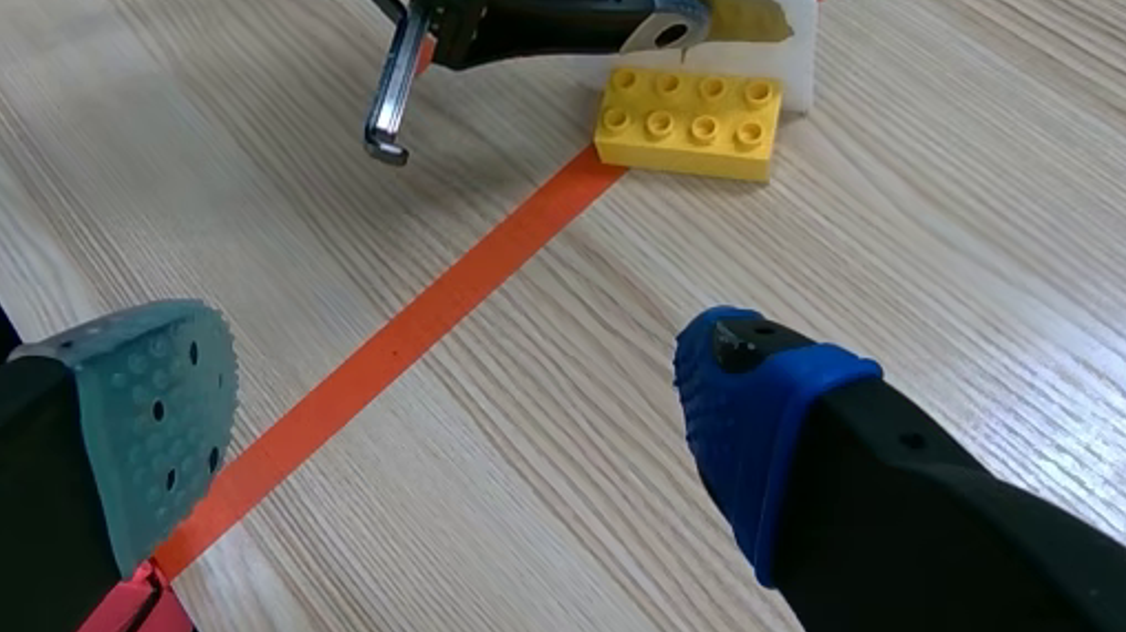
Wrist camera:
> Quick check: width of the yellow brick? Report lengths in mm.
35
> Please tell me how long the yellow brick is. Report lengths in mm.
64
